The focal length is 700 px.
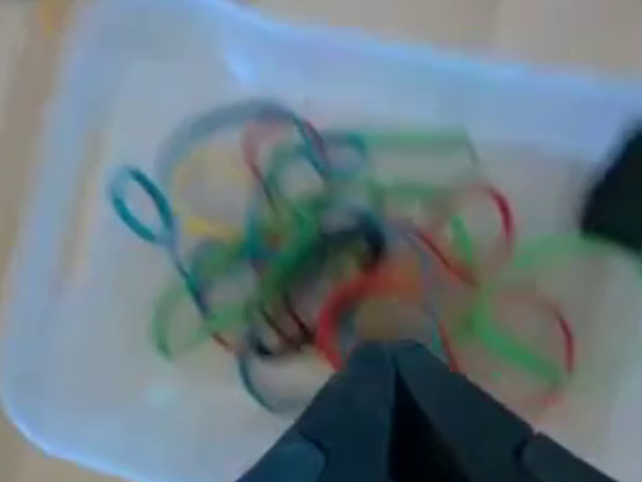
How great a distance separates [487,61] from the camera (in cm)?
25.6

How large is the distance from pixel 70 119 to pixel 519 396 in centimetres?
20.5

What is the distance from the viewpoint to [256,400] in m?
0.263

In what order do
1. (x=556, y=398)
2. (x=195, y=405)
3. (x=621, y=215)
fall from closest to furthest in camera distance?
(x=621, y=215) → (x=556, y=398) → (x=195, y=405)

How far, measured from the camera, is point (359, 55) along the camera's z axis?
264 mm

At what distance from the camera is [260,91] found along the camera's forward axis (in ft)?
0.882

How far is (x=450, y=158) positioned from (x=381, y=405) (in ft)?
0.608

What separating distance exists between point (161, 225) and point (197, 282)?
0.027 meters

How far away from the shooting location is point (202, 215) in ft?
0.886

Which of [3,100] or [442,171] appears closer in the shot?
[442,171]

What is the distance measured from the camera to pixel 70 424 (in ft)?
0.911

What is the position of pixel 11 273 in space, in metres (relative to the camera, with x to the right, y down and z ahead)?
(-0.128, 0.013, 0.285)

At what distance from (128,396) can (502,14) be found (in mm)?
203

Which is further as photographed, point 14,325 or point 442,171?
point 14,325

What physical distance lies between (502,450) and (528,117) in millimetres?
201

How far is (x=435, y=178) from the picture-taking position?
256 millimetres

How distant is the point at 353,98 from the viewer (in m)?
0.263

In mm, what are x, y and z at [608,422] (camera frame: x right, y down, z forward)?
(99, 63, 243)

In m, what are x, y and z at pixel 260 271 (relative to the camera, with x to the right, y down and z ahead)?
(-0.023, 0.011, 0.263)

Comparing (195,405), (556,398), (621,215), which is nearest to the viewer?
(621,215)

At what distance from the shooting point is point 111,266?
10.91 inches

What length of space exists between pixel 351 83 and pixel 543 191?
8.0cm
